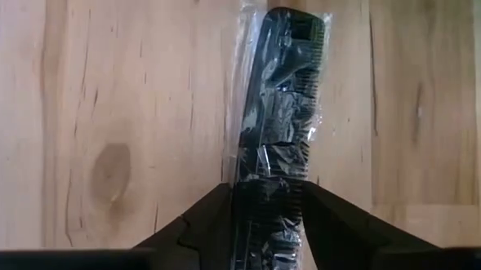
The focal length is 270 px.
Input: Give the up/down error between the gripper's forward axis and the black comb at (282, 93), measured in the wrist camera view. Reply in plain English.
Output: Looks like 4.1 cm up.
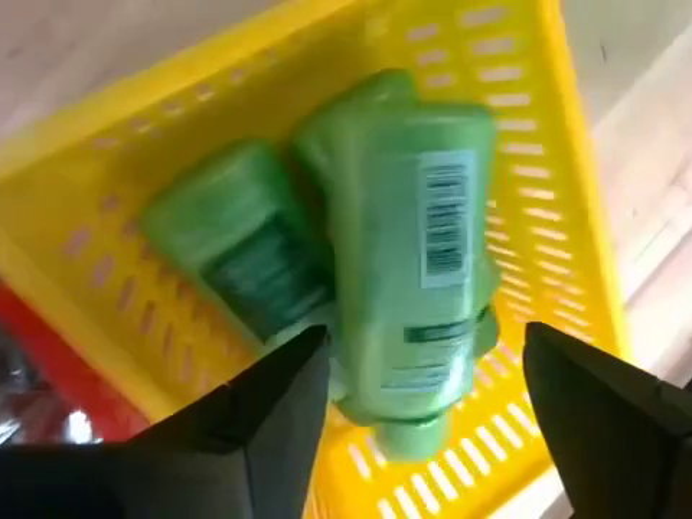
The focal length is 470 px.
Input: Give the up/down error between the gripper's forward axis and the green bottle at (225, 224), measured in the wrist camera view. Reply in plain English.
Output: Looks like 2.6 cm up.
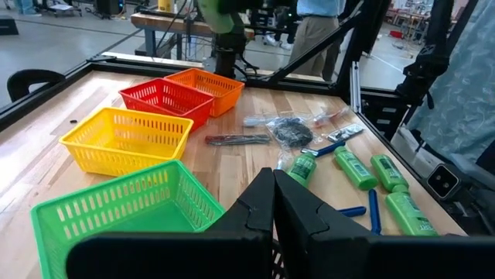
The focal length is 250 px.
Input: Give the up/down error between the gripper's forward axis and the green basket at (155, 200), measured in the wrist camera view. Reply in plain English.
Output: Looks like 12.5 cm down.
